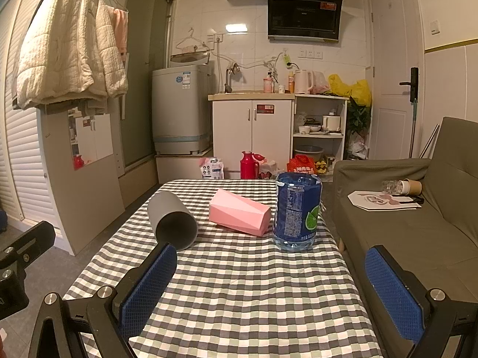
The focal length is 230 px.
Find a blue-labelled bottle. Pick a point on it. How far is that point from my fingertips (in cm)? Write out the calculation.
Where the fingertips would meet: pixel (274, 241), depth: about 12.9 cm
Blue-labelled bottle: pixel (297, 212), depth: about 31.3 cm
Forward = object depth - fingertip depth = 31.3 - 12.9 = 18.4 cm
Right of the fingertips: about 3.4 cm
Down from the fingertips: about 1.0 cm
Distance = sqrt(forward^2 + right^2 + down^2) = sqrt(18.4^2 + 3.4^2 + 1.0^2) = 18.7 cm
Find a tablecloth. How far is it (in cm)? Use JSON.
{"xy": [250, 318], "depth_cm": 21.4}
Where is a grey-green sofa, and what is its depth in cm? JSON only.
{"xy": [456, 219], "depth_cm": 71.9}
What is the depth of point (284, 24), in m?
1.861
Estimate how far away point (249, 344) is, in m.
0.181
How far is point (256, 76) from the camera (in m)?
2.155
